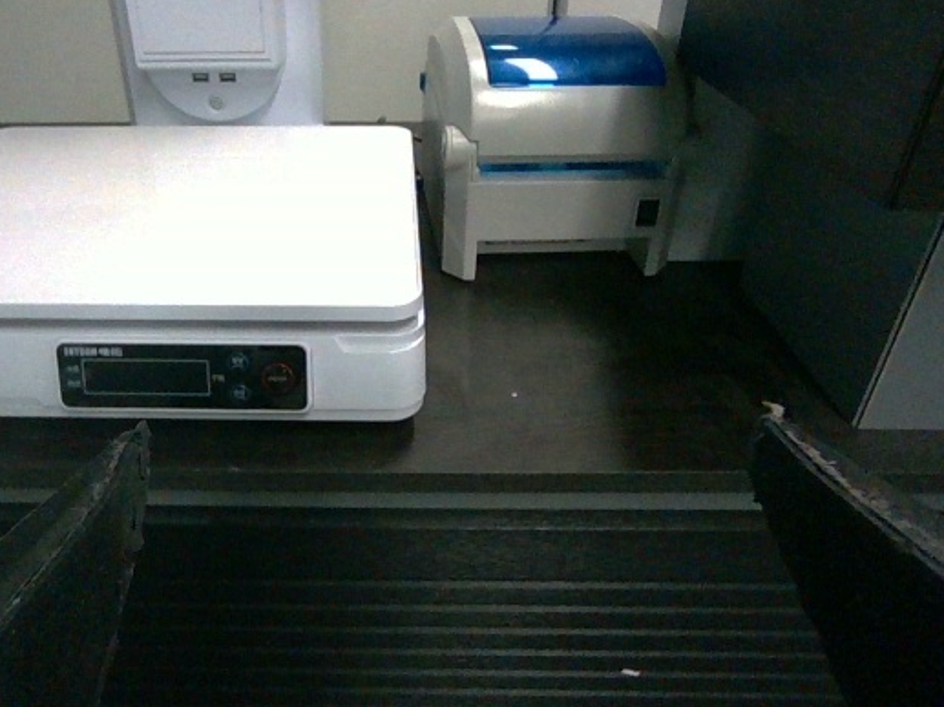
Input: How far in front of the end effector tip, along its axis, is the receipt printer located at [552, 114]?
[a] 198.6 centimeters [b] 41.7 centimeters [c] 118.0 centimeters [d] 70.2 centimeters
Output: [b]
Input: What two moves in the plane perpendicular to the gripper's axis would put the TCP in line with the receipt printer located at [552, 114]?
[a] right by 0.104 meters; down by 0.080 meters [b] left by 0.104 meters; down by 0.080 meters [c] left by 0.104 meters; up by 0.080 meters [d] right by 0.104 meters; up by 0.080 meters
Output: [a]
